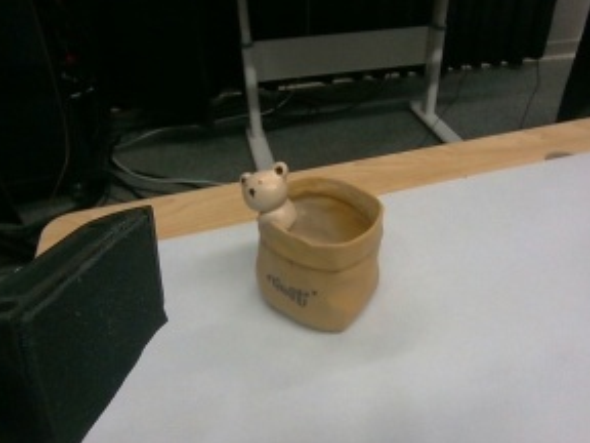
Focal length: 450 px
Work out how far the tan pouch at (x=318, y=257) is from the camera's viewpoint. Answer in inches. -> 10 inches
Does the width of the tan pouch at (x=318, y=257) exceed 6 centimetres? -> Yes
